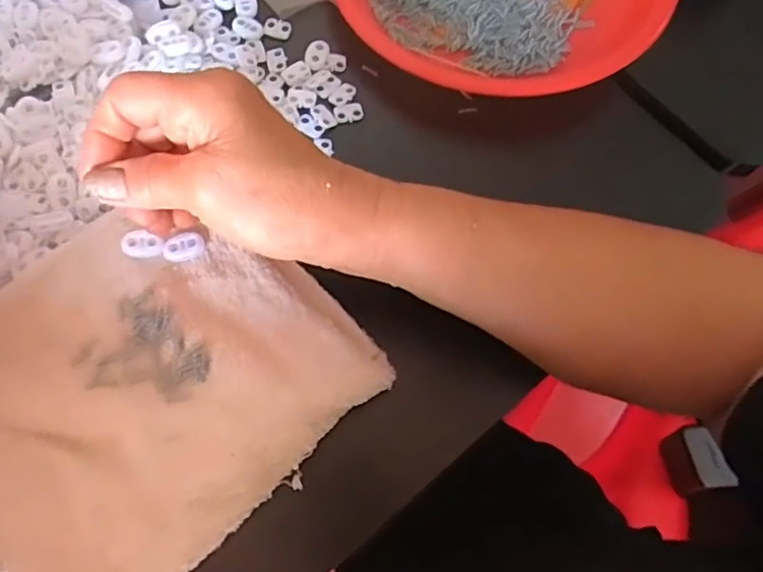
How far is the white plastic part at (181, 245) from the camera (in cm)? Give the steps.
Edge pixels: (162, 253), (204, 241)
Real size ≈ 2.4 cm
Apparent size = √((204 - 162)² + (253 - 241)²) = 44 px
Focal length ≈ 590 px
Depth = focal length × real size / apparent size = 590 × 2.4 / 44 = 32.2 cm
